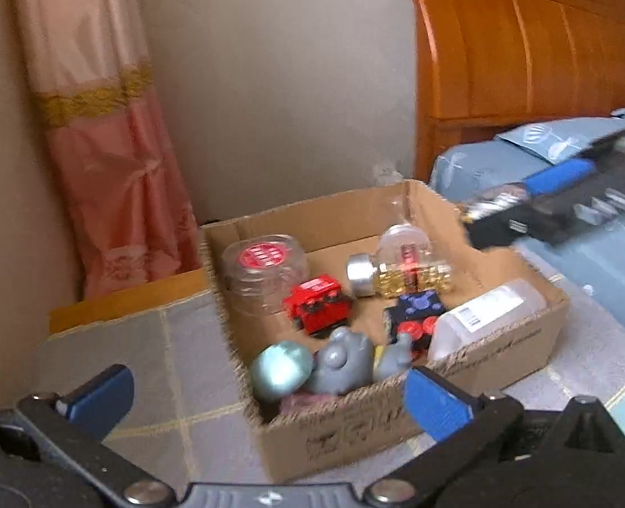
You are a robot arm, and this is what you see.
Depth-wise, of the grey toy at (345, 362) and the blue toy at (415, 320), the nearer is the grey toy.
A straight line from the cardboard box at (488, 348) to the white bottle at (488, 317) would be 0.026 metres long.
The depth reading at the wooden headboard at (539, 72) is 1.080 metres.
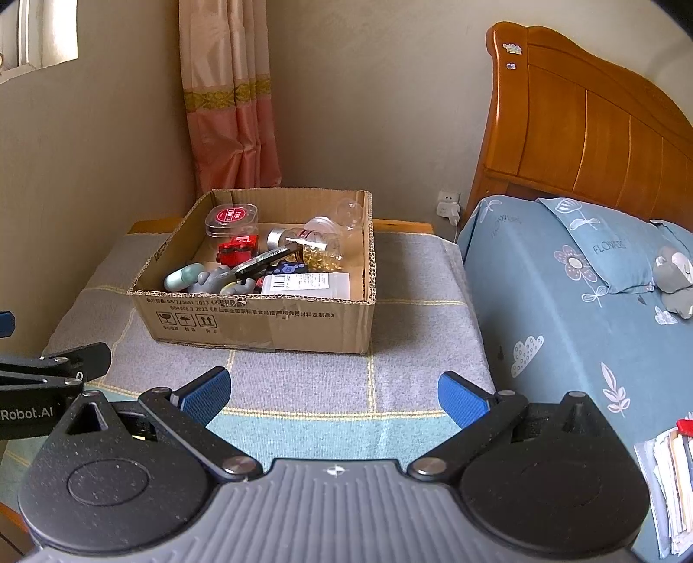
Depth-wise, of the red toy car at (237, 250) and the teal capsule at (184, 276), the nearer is the teal capsule.
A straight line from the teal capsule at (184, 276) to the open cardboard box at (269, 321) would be 0.123 metres long.
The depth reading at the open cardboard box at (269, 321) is 0.301 metres.
